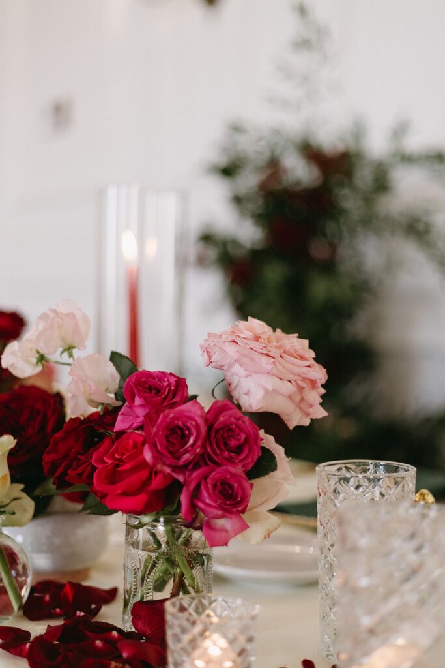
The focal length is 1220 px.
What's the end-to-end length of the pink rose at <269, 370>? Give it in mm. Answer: about 106 millimeters
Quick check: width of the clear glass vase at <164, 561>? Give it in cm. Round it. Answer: about 8 centimeters
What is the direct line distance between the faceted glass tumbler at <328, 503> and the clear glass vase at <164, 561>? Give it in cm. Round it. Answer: about 14 centimeters
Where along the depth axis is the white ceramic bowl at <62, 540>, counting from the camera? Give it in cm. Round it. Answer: about 111 centimeters
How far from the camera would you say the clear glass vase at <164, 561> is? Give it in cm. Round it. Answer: about 94 centimeters
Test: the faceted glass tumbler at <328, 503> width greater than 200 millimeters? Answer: no
